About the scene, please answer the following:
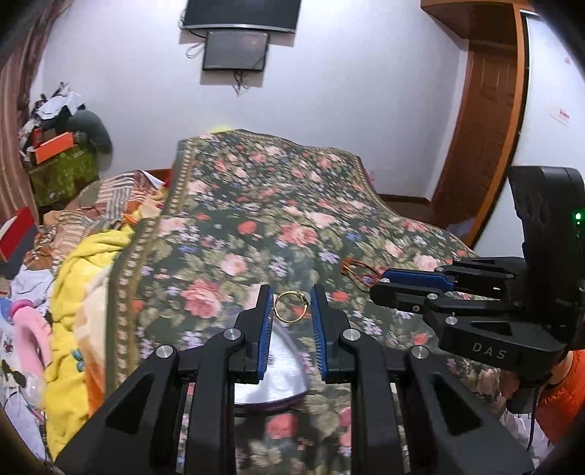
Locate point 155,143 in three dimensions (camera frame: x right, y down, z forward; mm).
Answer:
(-969, -644, 1263)

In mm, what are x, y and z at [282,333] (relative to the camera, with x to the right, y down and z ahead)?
(-10, 94, 201)

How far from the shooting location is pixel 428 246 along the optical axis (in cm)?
34.2

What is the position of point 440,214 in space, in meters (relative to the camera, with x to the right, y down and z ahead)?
(1.522, -0.217, 1.967)

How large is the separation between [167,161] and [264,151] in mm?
1002

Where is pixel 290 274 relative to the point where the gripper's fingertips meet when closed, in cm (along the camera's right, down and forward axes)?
(-0.4, 1.6, 16.4)

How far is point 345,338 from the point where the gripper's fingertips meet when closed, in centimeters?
5.9

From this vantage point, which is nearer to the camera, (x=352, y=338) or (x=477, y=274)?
(x=352, y=338)

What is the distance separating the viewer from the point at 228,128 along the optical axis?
137.1 cm

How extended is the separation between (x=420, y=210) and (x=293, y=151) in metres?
1.834

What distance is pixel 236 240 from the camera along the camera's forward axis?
324 millimetres

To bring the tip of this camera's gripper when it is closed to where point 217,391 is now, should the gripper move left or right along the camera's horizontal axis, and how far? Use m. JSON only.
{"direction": "left", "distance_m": 0.022}

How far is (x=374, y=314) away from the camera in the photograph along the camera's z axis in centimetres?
26.7

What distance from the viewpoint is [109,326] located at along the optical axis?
19.9 cm

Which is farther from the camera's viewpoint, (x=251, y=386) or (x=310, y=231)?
(x=310, y=231)

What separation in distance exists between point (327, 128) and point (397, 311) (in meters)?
1.555

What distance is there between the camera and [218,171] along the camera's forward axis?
24.85 inches

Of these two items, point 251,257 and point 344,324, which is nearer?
point 344,324

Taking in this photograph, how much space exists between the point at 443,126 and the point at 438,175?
531 millimetres

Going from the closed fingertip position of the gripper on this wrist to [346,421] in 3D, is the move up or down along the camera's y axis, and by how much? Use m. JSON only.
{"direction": "down", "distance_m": 0.133}

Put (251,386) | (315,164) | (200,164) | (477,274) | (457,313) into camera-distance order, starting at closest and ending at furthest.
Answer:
(457,313) < (477,274) < (251,386) < (200,164) < (315,164)

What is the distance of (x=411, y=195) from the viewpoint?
2.146 m

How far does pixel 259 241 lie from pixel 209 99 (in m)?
1.356

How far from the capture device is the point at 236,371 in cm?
6.5

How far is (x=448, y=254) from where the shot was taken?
12.67 inches

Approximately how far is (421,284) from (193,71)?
1599 mm

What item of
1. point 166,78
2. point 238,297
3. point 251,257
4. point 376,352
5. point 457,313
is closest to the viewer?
point 376,352
